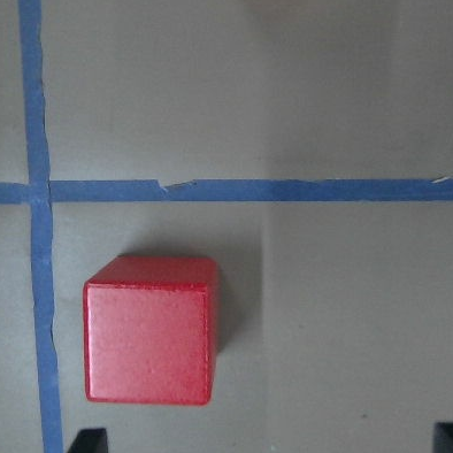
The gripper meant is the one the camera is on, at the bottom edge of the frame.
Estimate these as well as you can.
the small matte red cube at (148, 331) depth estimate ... 185 mm
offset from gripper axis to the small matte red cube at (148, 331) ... 39 mm to the left, then 24 mm up
